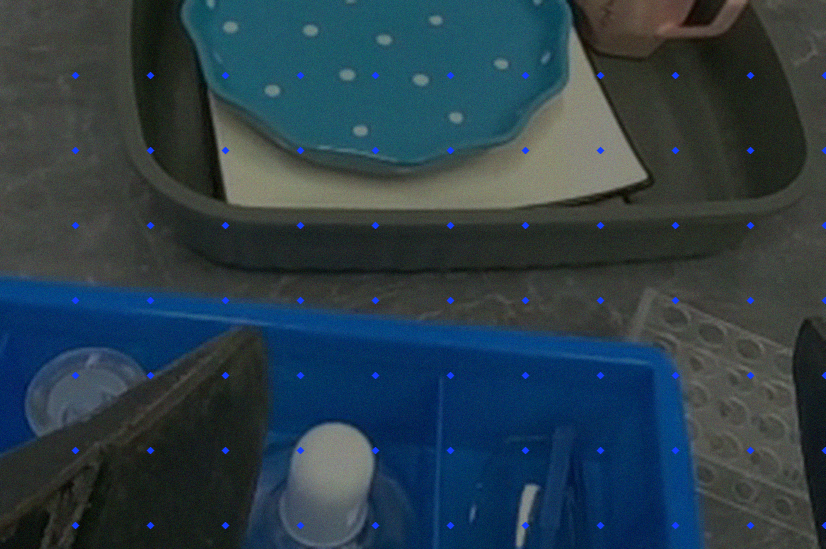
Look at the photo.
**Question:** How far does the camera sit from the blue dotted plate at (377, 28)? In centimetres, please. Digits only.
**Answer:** 56.8

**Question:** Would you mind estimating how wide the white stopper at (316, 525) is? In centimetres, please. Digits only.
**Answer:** 2.6

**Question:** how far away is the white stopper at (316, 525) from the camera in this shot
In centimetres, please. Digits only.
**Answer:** 35.7

